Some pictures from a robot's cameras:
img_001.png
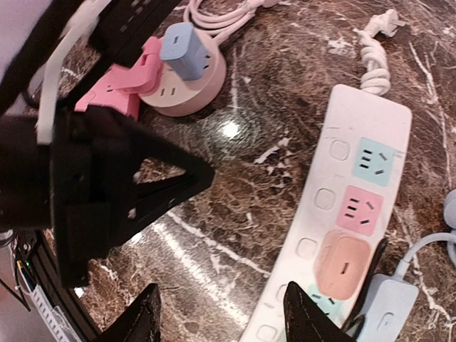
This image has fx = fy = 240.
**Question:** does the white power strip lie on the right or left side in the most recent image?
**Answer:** right

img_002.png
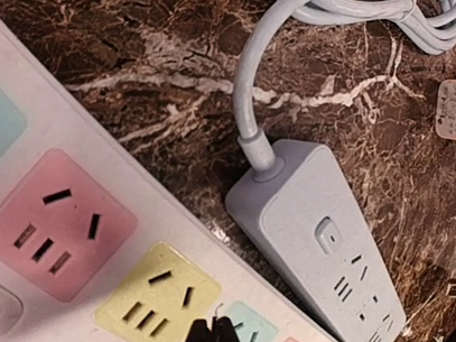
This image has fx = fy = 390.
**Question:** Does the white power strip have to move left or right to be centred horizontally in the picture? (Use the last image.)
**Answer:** right

